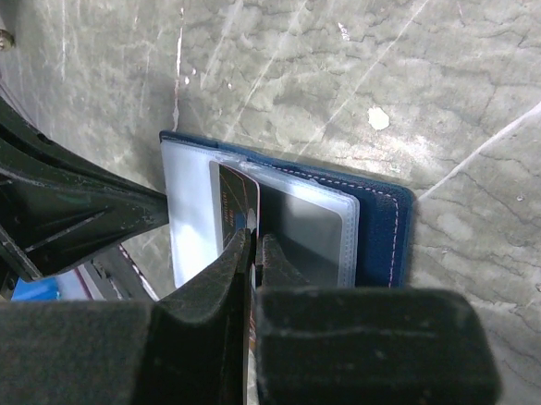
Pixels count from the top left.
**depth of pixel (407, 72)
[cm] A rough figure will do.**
Maybe 10 cm.

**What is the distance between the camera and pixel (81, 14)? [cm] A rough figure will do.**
The depth is 26 cm.

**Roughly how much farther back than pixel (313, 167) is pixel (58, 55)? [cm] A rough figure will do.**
Around 19 cm, I think.

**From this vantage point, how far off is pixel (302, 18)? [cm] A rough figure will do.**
I'd say 12 cm.

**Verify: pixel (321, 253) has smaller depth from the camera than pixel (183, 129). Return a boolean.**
True

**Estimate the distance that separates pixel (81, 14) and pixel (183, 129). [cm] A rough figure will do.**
They're about 15 cm apart.

